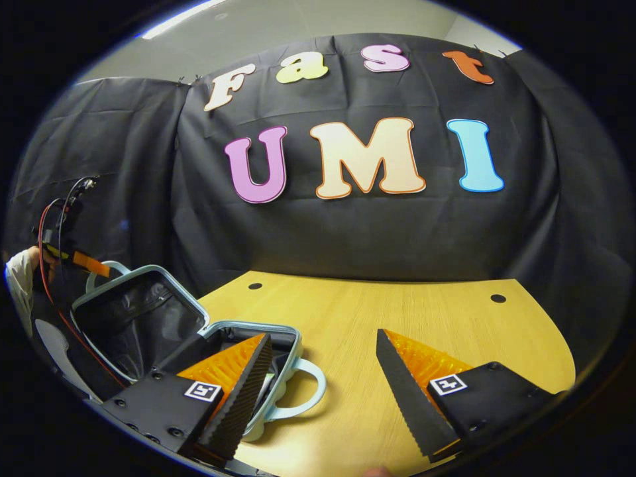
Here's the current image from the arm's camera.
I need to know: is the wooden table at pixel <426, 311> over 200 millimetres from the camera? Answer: yes
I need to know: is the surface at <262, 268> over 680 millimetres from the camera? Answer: yes
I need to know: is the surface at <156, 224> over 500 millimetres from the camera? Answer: yes
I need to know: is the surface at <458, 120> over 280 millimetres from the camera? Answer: yes
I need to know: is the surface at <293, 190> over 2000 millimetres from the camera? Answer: no
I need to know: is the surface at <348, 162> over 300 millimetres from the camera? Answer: yes
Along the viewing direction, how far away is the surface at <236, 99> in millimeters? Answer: 703 millimetres
